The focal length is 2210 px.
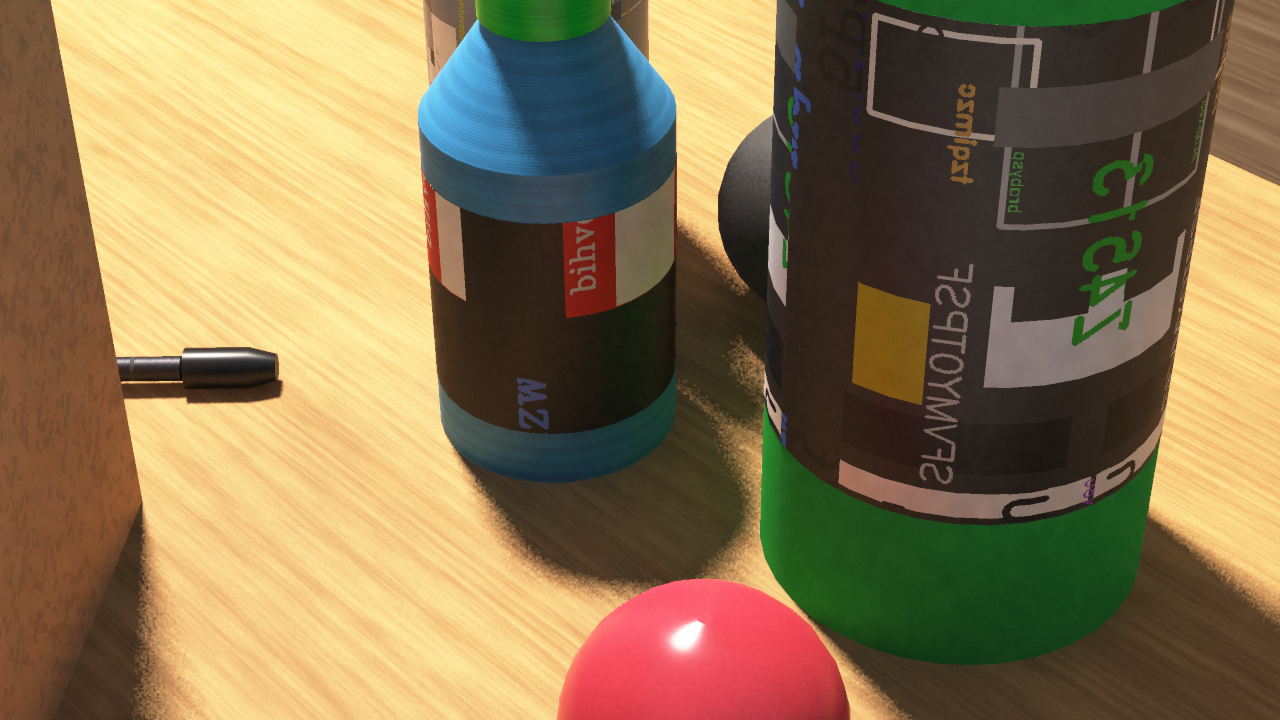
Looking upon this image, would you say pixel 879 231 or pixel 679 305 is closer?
pixel 879 231

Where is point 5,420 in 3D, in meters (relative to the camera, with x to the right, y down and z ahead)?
(-0.124, 0.012, 0.432)

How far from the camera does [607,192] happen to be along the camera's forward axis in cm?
48.6

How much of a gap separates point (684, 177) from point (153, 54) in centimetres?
18.5

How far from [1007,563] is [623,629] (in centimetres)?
9.4

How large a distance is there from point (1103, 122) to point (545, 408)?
6.55 inches

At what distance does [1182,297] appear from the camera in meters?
0.454

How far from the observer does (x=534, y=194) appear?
48.2cm

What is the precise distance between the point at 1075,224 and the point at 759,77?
0.287m

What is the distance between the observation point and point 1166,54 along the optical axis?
0.399 meters

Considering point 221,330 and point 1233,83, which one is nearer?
point 221,330

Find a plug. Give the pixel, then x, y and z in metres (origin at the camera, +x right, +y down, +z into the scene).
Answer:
(205, 368), at (-0.109, 0.002, 0.555)

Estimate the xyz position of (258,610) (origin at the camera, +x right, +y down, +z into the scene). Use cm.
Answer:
(-8.6, 5.6, 49.5)

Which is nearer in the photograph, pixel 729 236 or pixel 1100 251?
pixel 1100 251

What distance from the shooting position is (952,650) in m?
0.477

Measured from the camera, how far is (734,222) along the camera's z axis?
562 millimetres

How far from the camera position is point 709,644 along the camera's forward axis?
404 mm

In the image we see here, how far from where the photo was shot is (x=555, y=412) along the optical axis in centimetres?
51.8
